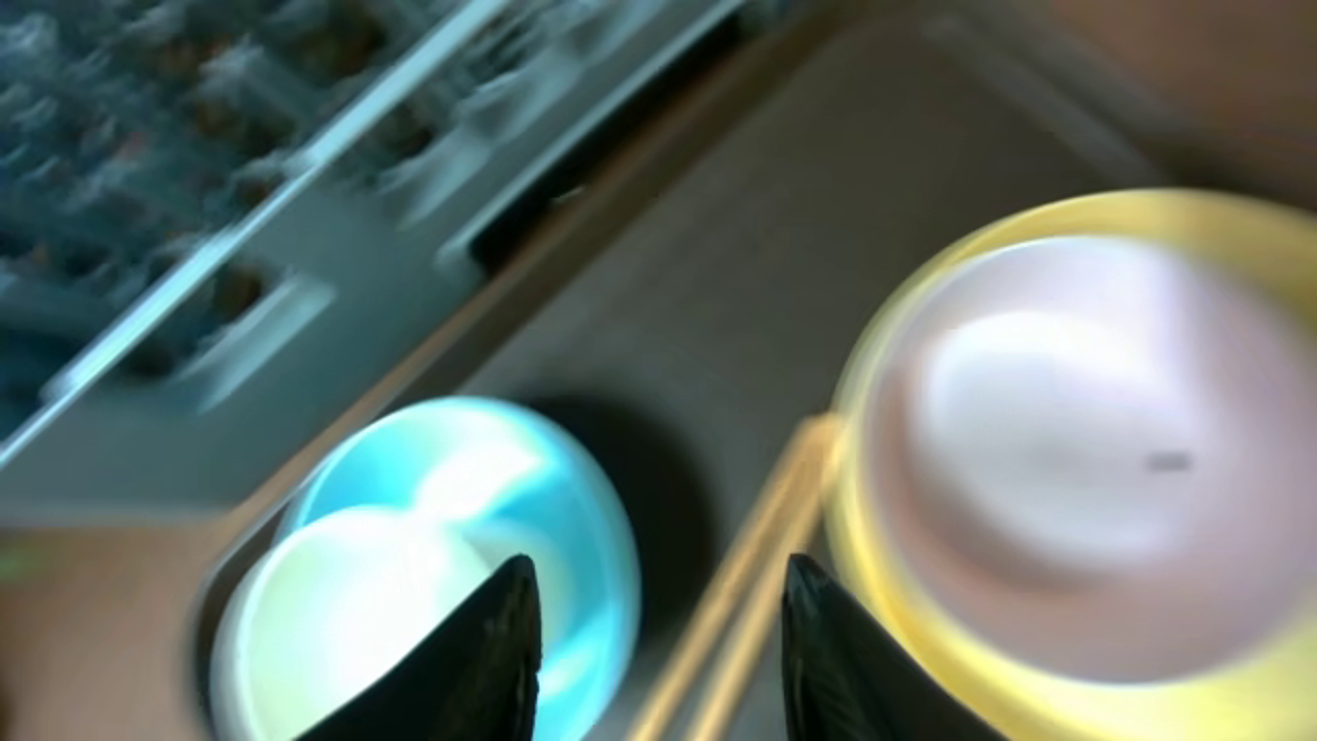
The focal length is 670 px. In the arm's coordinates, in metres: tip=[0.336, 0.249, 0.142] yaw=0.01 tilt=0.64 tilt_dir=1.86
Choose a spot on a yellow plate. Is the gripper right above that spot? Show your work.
Yellow plate: pixel (1246, 700)
Going straight down, the gripper lands at: (736, 540)
Gap right in the image ≈ 0.153 m
Gap up in the image ≈ -0.045 m
Image right, in the arm's axes = (cos(yaw), sin(yaw)) = (cos(0.01), sin(0.01)) = (1.000, 0.010)
Image up, in the arm's axes = (-sin(yaw), cos(yaw)) = (-0.010, 1.000)
Move = gap right × image right + gap up × image up = 0.153 × (1.000, 0.010) + (-0.045) × (-0.010, 1.000) = (0.153, -0.043) m
Target = tip + move = (0.336, 0.249) + (0.153, -0.043) = (0.489, 0.206) m
Distance to move = √(0.153² + (-0.043)²) = 0.159 m
Lined up (within 0.02 m)? 0.159 ≥ 0.02, so no
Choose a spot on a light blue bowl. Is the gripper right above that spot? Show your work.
Light blue bowl: pixel (464, 460)
Going straight down, the gripper lands at: (736, 540)
Gap right in the image ≈ -0.096 m
Gap up in the image ≈ 0.028 m
Image right, in the arm's axes = (cos(yaw), sin(yaw)) = (cos(0.01), sin(0.01)) = (1.000, 0.010)
Image up, in the arm's axes = (-sin(yaw), cos(yaw)) = (-0.010, 1.000)
Move = gap right × image right + gap up × image up = -0.096 × (1.000, 0.010) + 0.028 × (-0.010, 1.000) = (-0.096, 0.027) m
Target = tip + move = (0.336, 0.249) + (-0.096, 0.027) = (0.240, 0.276) m
Distance to move = √((-0.096)² + 0.027²) = 0.100 m
Lined up (within 0.02 m)? 0.100 ≥ 0.02, so no
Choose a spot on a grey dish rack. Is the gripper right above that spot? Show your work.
Grey dish rack: pixel (138, 449)
Going straight down, the gripper lands at: (736, 540)
Gap right in the image ≈ -0.188 m
Gap up in the image ≈ 0.029 m
Image right, in the arm's axes = (cos(yaw), sin(yaw)) = (cos(0.01), sin(0.01)) = (1.000, 0.010)
Image up, in the arm's axes = (-sin(yaw), cos(yaw)) = (-0.010, 1.000)
Move = gap right × image right + gap up × image up = -0.188 × (1.000, 0.010) + 0.029 × (-0.010, 1.000) = (-0.188, 0.027) m
Target = tip + move = (0.336, 0.249) + (-0.188, 0.027) = (0.148, 0.276) m
Distance to move = √((-0.188)² + 0.027²) = 0.190 m
Lined up (within 0.02 m)? 0.190 ≥ 0.02, so no
